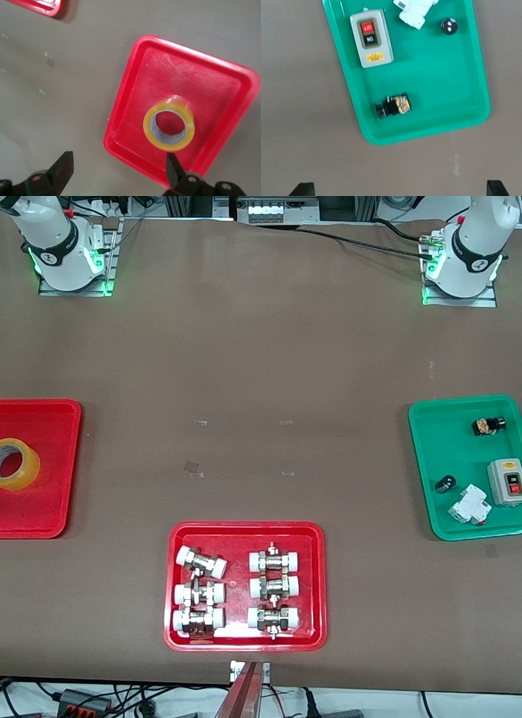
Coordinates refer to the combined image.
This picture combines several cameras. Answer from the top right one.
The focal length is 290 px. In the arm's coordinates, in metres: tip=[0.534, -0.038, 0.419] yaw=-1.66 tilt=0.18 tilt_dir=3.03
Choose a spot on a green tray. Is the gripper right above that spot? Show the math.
Green tray: pixel (470, 66)
Spot straight below the gripper: (416, 50)
Offset right in the picture ≈ 0.107 m
Offset up in the picture ≈ -0.033 m
Picture right, in the arm's axes = (cos(yaw), sin(yaw)) = (cos(-1.66), sin(-1.66)) = (-0.089, -0.996)
Picture up, in the arm's axes = (-sin(yaw), cos(yaw)) = (0.996, -0.089)
Move = offset right * picture right + offset up * picture up = 0.107 * (-0.089, -0.996) + (-0.033) * (0.996, -0.089) = (-0.042, -0.104) m
Target = tip + move = (0.534, -0.038) + (-0.042, -0.104) = (0.492, -0.142) m
Length of the move = sqrt((-0.042)^2 + (-0.104)^2) = 0.112 m
Lined up (within 0.02 m)? 0.112 >= 0.02, so no
